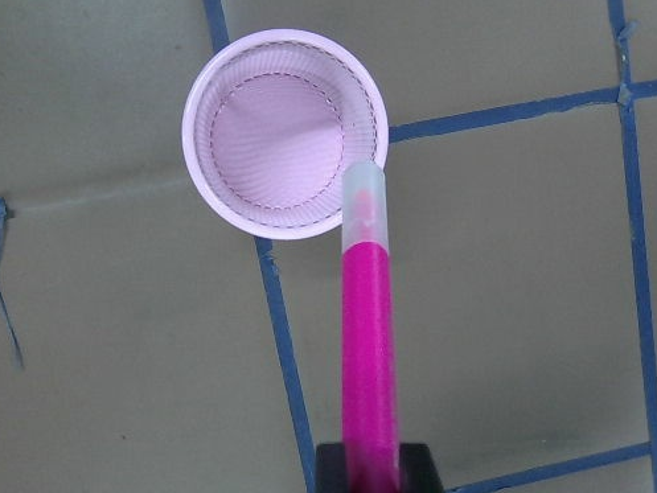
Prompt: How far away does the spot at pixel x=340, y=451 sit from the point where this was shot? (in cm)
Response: Its depth is about 15 cm.

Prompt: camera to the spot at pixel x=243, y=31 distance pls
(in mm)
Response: The camera is 355 mm from the spot at pixel x=243, y=31.

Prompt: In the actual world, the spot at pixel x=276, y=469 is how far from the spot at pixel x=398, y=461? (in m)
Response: The distance is about 0.27 m.

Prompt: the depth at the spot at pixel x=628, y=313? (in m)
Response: Roughly 0.41 m.

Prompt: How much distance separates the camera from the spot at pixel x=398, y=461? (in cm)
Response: I'd say 15 cm.

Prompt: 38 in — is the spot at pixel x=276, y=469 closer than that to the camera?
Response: yep

